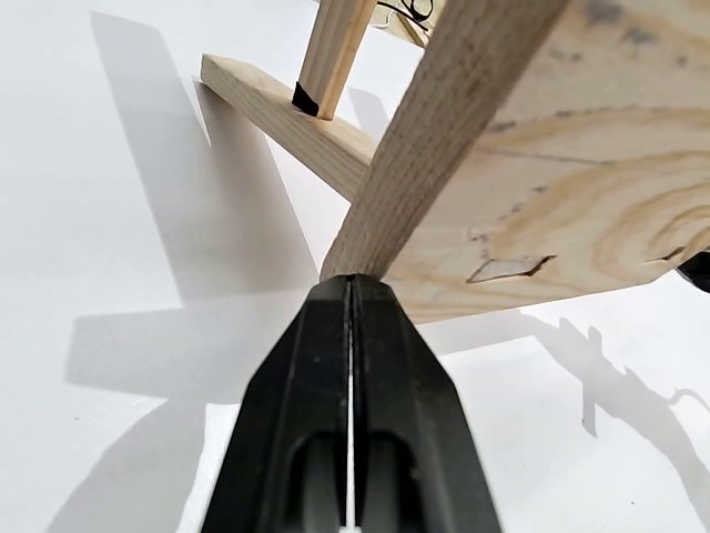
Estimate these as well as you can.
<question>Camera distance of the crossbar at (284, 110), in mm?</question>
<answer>170</answer>
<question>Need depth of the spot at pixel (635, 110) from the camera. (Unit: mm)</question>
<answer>74</answer>
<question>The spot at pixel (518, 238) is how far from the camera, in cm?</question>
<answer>9.8</answer>
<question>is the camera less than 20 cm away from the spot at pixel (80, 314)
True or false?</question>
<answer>True</answer>
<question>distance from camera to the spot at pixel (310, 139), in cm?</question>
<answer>15.8</answer>
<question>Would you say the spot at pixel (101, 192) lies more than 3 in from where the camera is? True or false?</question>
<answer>True</answer>
